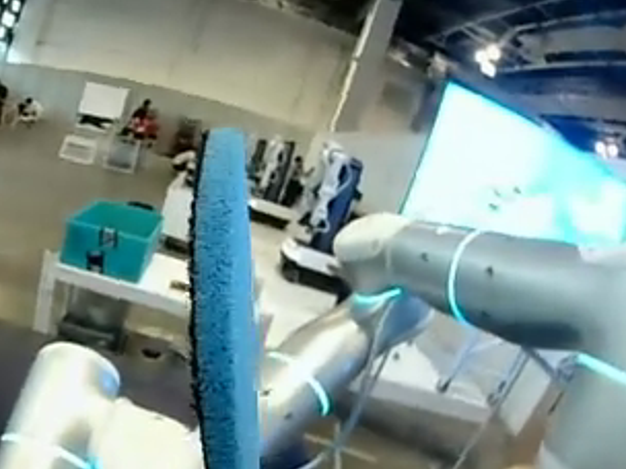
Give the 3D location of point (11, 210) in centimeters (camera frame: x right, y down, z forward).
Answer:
(-299.2, -40.2, 366.5)

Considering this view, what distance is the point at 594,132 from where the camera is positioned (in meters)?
6.550

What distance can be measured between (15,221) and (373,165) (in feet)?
14.768

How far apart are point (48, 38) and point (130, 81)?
6.670ft

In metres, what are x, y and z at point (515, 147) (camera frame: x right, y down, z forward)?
(0.855, -0.405, 1.686)

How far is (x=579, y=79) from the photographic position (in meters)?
6.039

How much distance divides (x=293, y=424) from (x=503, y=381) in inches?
125.80

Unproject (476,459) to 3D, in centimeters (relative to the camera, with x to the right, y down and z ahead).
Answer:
(117.3, 144.4, 253.2)

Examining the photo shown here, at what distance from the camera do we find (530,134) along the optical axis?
1.662 meters

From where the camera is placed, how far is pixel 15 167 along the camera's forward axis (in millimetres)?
5052

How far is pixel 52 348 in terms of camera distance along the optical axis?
1.180 feet

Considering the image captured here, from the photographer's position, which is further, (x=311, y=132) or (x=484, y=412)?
(x=311, y=132)

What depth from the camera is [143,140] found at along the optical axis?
6.859 m

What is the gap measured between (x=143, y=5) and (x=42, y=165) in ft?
12.221

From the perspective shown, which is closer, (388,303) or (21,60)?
(388,303)

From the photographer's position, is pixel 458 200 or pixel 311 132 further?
pixel 311 132

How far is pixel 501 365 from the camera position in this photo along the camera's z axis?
3100 mm

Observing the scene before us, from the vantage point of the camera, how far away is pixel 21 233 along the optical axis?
327.4 centimetres

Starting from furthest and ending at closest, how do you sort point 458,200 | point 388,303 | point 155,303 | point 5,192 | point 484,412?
point 5,192 → point 484,412 → point 458,200 → point 155,303 → point 388,303

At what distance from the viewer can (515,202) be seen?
171.9 centimetres

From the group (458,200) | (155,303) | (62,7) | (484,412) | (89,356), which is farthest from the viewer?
(62,7)

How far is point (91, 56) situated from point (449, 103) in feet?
24.828

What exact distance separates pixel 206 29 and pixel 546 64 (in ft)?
19.490
